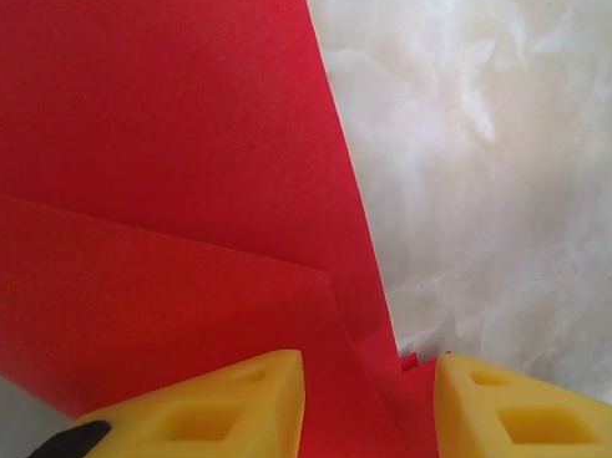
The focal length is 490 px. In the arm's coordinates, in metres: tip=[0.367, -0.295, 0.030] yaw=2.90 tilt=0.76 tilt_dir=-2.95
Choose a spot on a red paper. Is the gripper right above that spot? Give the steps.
Red paper: at (116, 313)
Going straight down, the gripper lands at: (337, 353)
Error right in the picture ~ -0.041 m
Error up in the picture ~ 0.020 m
Picture right, in the arm's axes = (cos(yaw), sin(yaw)) = (cos(2.90), sin(2.90)) = (-0.971, 0.239)
Picture up, in the arm's axes = (-sin(yaw), cos(yaw)) = (-0.239, -0.971)
Move = error right * picture right + error up * picture up = -0.041 * (-0.971, 0.239) + 0.020 * (-0.239, -0.971) = (0.035, -0.029) m
Goal = tip + move = (0.367, -0.295) + (0.035, -0.029) = (0.402, -0.324) m
Distance to move = sqrt(0.035**2 + (-0.029)**2) = 0.045 m
Lined up (within 0.02 m)? 0.045 >= 0.02, so no
